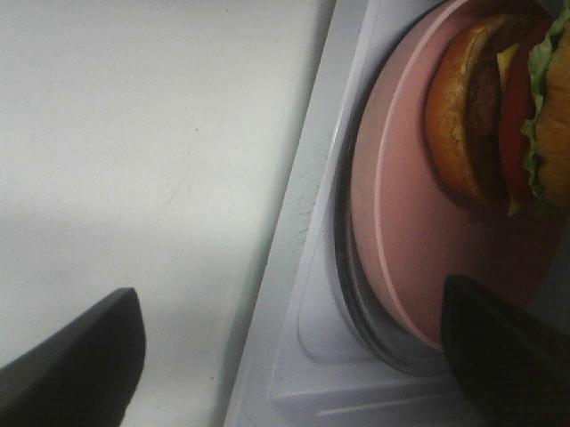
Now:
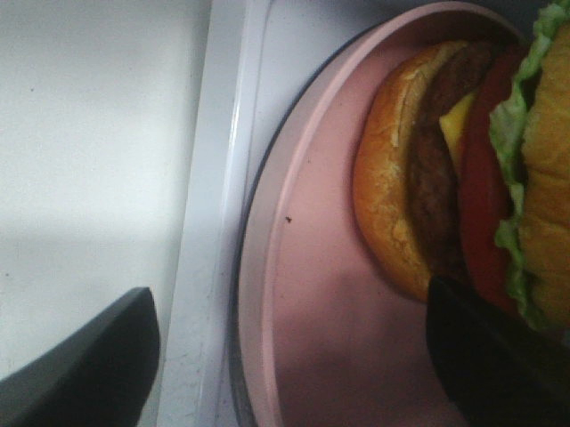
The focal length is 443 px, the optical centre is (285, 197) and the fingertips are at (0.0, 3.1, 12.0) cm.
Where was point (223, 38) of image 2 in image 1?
out of view
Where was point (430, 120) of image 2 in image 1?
[489, 57]
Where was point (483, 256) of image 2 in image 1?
[512, 142]
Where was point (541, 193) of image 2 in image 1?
[553, 102]
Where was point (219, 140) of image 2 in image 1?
[347, 49]
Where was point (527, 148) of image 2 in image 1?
[549, 74]
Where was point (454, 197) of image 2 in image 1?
[498, 106]
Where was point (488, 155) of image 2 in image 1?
[525, 77]
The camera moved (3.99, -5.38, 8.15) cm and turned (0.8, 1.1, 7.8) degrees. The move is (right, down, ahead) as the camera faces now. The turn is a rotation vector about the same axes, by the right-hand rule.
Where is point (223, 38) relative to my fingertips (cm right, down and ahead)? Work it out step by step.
Match in image 1: out of view, so can't triangulate
Depth by eye ≈ 15.8 cm
Right of the camera = (x − centre x) × depth ÷ focal length = (223 − 285) × 15.8 ÷ 443 = -2.2 cm
Down from the camera = (y − centre y) × depth ÷ focal length = (38 − 197) × 15.8 ÷ 443 = -5.7 cm
From the fingertips = (right, down, depth) − fingertips = (-2.2, -5.7, 15.8) − (0.0, 3.1, 12.0) = (-2.2, -8.8, 3.8) cm
Between the fingers? no
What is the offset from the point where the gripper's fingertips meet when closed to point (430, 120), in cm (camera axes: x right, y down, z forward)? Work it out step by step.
Match in image 1: (489, 57)
Lens distortion: small
Corrected for the turn = (489, 57) rotated by (-0.8, -1.1, -7.8) degrees = (458, 39)
Disparity in y = 39 − 120 = -81 px
Pixels from centre = 39 − 197 = -158 px
Depth = (focal length × move down − pixels from centre × move ahead) ÷ disparity = (443 × (-5.38) − (-158) × 8.15) ÷ (-81) = (-2383.34 − (-1287.7)) ÷ (-81) = -1095.64 ÷ (-81) = 13.5 cm
Right of the camera = (x − centre x) × depth ÷ focal length = (430 − 285) × 13.5 ÷ 443 = 4.4 cm
Down from the camera = (y − centre y) × depth ÷ focal length = (120 − 197) × 13.5 ÷ 443 = -2.3 cm
From the fingertips = (right, down, depth) − fingertips = (4.4, -2.3, 13.5) − (0.0, 3.1, 12.0) = (4.4, -5.4, 1.5) cm
Between the fingers? no
